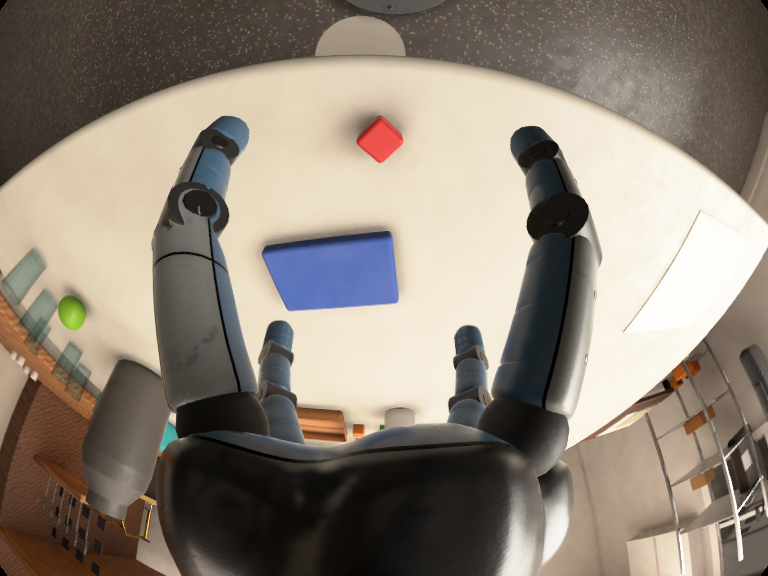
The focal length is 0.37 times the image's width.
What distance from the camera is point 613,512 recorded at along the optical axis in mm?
1843

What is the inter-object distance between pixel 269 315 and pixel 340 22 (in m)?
0.992

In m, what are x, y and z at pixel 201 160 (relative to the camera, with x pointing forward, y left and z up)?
(0.065, 0.053, 0.037)

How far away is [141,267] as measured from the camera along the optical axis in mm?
331

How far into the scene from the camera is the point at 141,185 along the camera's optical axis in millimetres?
244

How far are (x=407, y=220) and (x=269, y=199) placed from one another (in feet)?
0.487

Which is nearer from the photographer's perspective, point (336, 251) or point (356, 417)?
point (336, 251)

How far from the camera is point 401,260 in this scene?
0.331 meters

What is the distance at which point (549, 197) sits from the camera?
0.064m

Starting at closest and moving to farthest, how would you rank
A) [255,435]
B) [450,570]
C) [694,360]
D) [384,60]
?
1. [450,570]
2. [255,435]
3. [384,60]
4. [694,360]

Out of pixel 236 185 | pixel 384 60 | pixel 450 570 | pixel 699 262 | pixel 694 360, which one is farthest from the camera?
pixel 694 360

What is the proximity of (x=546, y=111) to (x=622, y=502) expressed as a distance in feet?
13.216

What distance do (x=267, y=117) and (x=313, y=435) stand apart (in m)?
0.785

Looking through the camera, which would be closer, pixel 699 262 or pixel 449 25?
pixel 699 262

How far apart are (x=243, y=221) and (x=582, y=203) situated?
0.318 metres

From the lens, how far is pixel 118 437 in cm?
39.3

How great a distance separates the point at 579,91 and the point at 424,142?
1.149 metres

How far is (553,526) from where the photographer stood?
0.116ft

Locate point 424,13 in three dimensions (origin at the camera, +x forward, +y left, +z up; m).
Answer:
(0.649, -0.139, 0.939)

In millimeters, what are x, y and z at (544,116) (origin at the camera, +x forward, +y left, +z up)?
(209, -154, 164)

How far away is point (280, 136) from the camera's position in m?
0.229

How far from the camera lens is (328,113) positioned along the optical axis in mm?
217

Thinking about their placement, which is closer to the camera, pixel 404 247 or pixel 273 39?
pixel 404 247
